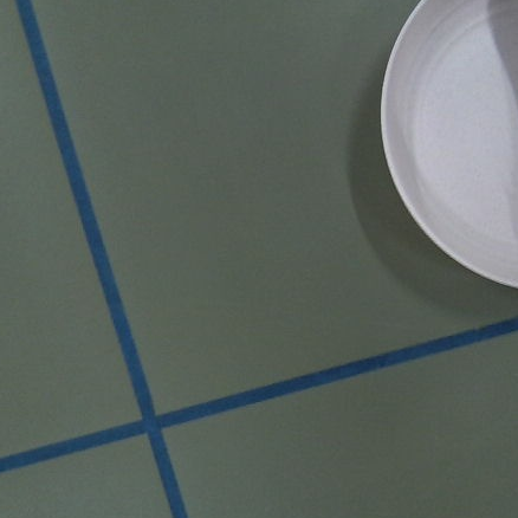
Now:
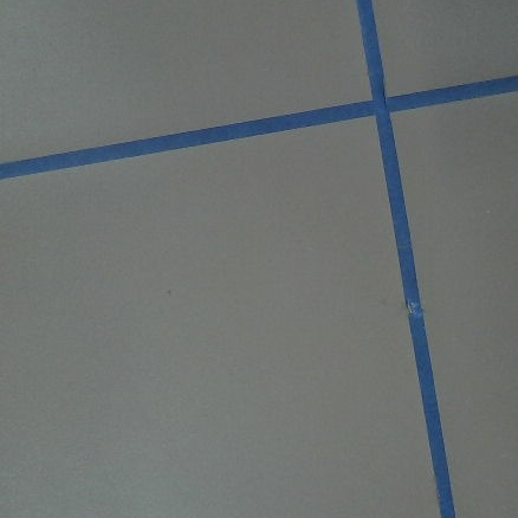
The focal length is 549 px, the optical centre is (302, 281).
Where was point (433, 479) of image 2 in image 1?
out of view
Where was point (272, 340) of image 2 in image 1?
out of view
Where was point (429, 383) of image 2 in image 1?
out of view
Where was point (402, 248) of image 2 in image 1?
out of view
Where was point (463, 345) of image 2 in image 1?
out of view
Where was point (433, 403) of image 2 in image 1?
out of view
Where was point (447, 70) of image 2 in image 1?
[210, 384]
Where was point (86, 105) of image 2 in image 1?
out of view
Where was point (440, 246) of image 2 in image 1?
out of view
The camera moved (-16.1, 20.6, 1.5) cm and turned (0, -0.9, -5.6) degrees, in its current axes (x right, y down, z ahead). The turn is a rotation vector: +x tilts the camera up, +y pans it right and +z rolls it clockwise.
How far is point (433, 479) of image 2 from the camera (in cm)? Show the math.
Same point in image 1: out of view, so can't triangulate
Depth by eye ≈ 38.6 cm
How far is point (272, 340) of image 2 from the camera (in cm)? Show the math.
Same point in image 1: out of view, so can't triangulate
Depth by eye ≈ 37.9 cm
